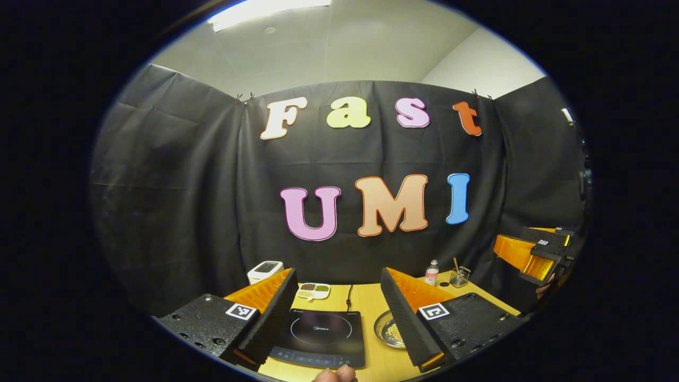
The estimated depth of the surface at x=461, y=89 from the camera is 78 cm.
Measured from the camera, the surface at x=261, y=212 is 77 cm away.
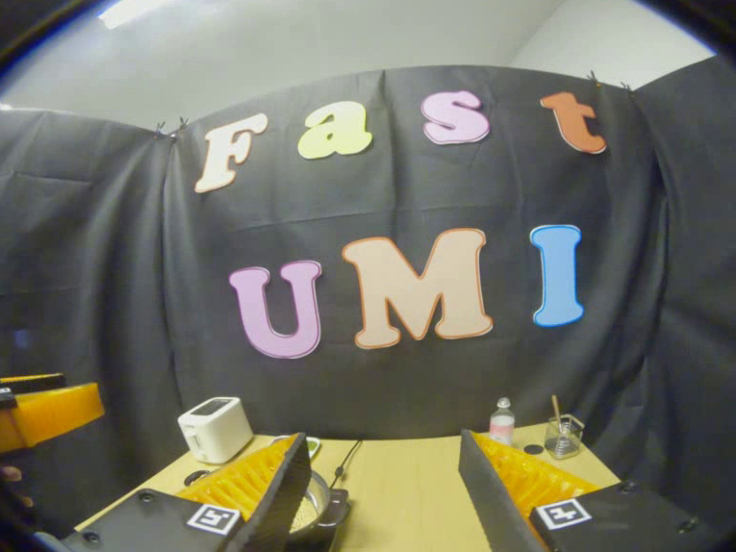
The estimated depth of the surface at x=313, y=350 from the camera is 80 cm.
Measured from the camera, the surface at x=388, y=289 is 78 cm away.
